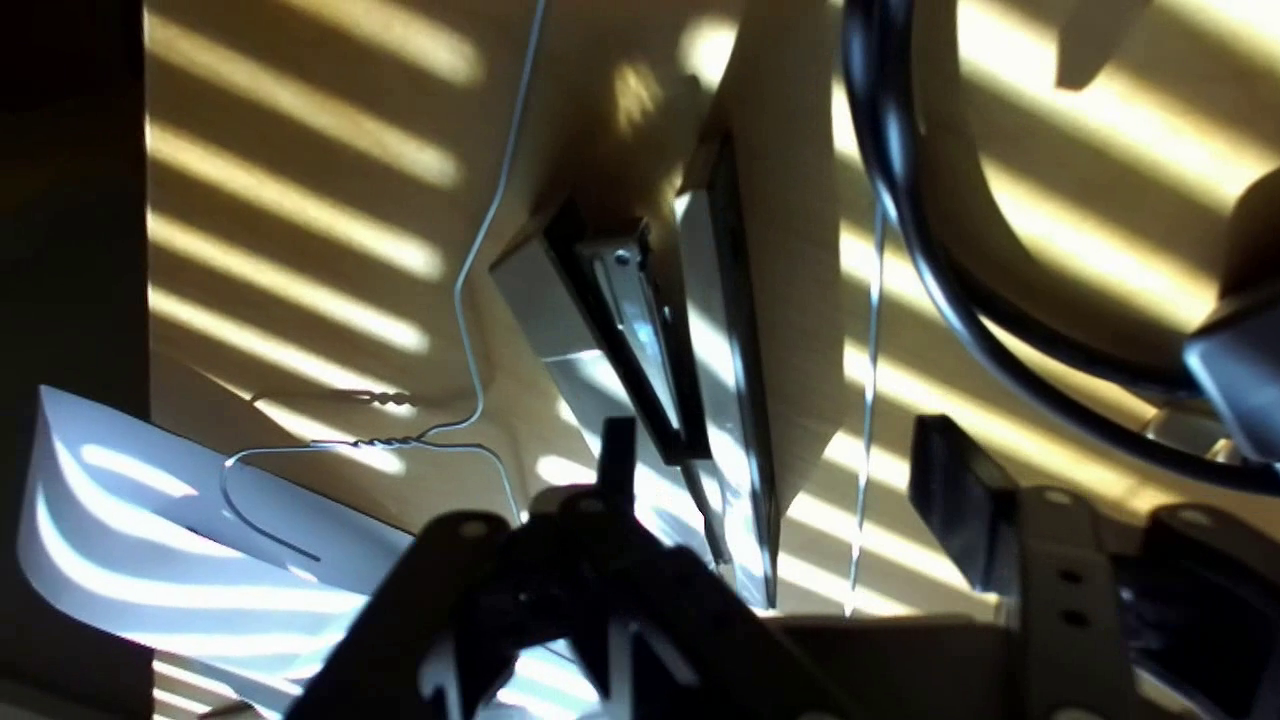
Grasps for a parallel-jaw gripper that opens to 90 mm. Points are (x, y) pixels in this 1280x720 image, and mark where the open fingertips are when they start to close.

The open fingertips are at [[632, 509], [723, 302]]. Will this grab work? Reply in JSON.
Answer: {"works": false, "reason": "finger_hits_object"}

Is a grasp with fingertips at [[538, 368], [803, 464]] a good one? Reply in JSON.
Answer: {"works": true}

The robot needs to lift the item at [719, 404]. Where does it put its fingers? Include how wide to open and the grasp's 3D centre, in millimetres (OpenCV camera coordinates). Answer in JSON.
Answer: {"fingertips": [[560, 408], [795, 390]], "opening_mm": 74, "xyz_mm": [9, 11, 227]}

